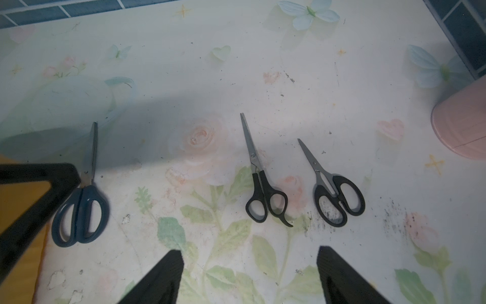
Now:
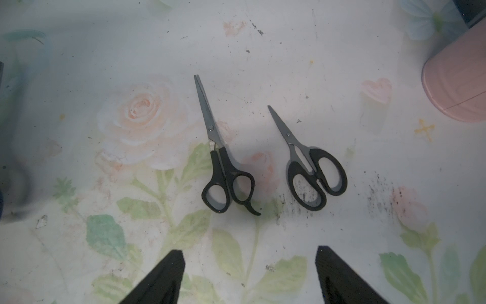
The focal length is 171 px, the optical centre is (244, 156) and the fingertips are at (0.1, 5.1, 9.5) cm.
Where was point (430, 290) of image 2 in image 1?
out of view
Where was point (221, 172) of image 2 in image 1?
[260, 190]
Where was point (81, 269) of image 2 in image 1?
[153, 258]
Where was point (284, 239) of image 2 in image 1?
[311, 249]
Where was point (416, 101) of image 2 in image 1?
[425, 139]
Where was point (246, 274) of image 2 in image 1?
[280, 275]
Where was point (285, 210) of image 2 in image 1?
[312, 225]
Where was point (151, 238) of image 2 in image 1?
[205, 238]
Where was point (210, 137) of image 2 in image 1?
[252, 162]
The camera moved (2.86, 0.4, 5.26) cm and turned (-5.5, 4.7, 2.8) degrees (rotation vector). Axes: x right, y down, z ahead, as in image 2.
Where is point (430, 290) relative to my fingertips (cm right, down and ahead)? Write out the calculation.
Same point in image 1: out of view, so can't triangulate
Estimated depth ≈ 16.0 cm
Right of the camera ≈ 17.6 cm
Down from the camera ≈ 11.8 cm
From the fingertips = (right, down, depth) - fingertips = (17.6, 11.8, 16.0) - (0.1, 5.1, 9.5) = (17.5, 6.7, 6.5) cm
Between the fingers? no
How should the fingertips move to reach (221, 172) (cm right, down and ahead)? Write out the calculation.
Same point in image 1: (260, 190)
Lens distortion: small
Without the rotation = (260, 190) rotated by (5.5, -4.7, -2.8) degrees = (247, 173)
Disparity in x = 247 - 221 = 26 px
Pixels from centre = 247 - 244 = 3 px
Depth = (focal length * move right - pixels from centre * move ahead) / disparity = (171 * 2.86 - 3 * 5.26) / 26 = (489.06 - 15.78) / 26 = 473.28 / 26 = 18.2 cm
Right of the camera = (x - centre x) * depth / focal length = (221 - 244) * 18.2 / 171 = -2.4 cm
Down from the camera = (y - centre y) * depth / focal length = (172 - 156) * 18.2 / 171 = 1.7 cm
From the fingertips = (right, down, depth) - fingertips = (-2.4, 1.7, 18.2) - (0.1, 5.1, 9.5) = (-2.5, -3.4, 8.7) cm
Between the fingers? no
